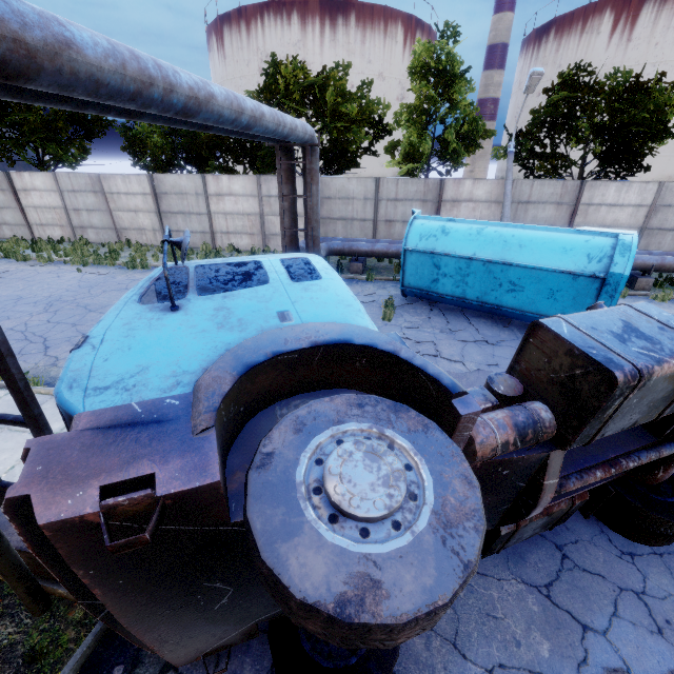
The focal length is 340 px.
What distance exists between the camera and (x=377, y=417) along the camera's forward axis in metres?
2.17

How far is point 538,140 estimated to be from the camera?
56.0 ft

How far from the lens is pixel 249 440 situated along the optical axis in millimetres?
2414

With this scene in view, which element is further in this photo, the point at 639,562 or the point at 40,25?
the point at 639,562

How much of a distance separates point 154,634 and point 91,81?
15.4 feet

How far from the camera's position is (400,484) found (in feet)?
5.79

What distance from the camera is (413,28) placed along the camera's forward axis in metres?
68.2

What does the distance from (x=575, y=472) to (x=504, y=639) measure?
183cm

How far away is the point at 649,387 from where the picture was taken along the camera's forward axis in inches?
102

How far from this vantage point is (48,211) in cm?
1922

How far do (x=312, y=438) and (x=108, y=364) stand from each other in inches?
58.0

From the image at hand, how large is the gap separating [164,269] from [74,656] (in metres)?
3.73

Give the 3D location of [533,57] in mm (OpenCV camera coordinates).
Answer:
(43274, -61604, 74250)

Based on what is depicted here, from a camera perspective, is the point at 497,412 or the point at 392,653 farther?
the point at 392,653

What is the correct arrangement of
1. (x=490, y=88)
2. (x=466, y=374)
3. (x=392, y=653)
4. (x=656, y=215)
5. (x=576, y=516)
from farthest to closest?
1. (x=490, y=88)
2. (x=656, y=215)
3. (x=466, y=374)
4. (x=576, y=516)
5. (x=392, y=653)

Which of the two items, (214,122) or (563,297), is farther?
(563,297)

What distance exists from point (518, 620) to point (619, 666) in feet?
2.88

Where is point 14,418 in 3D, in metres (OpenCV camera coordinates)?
(-2.88, 0.73, 3.01)

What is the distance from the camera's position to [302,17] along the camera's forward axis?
203 ft

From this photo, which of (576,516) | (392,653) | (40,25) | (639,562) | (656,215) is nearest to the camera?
(40,25)

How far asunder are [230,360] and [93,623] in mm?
3549

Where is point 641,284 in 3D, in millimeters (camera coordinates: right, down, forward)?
(11697, -2000, 12930)

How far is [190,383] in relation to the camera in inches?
86.0
